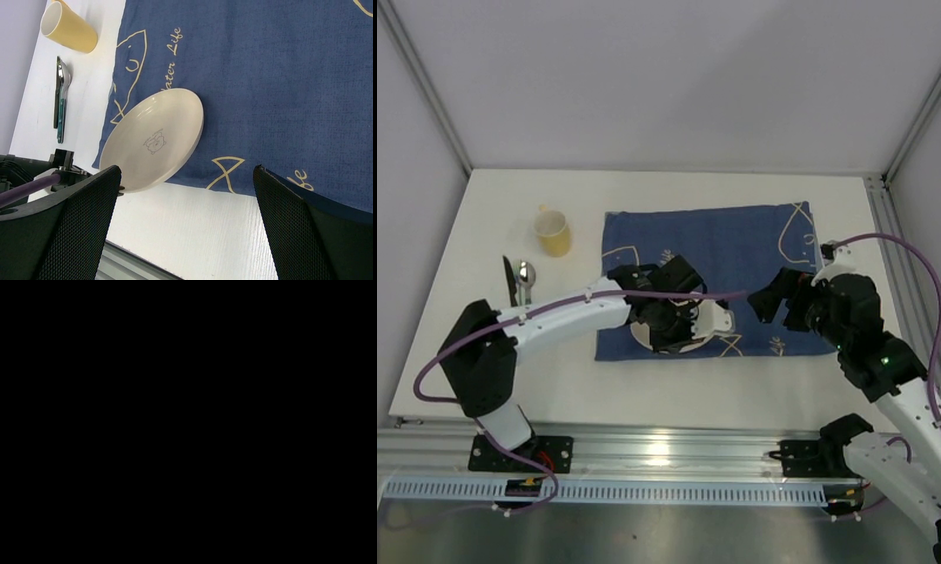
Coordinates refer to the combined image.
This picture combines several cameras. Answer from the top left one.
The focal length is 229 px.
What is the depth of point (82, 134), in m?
0.54
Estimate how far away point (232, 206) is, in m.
0.33
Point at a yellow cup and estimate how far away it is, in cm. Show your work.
Position in the image: (67, 26)
Opposite edges: (62, 45), (77, 14)
Size in pixels = √((77 − 62)² + (45 − 14)²) = 34 px
Real size ≈ 7.7 cm
Distance from the camera = focal length × real size ÷ size in pixels = 229 × 7.7 ÷ 34 = 51.9 cm
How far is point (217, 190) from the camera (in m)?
0.34
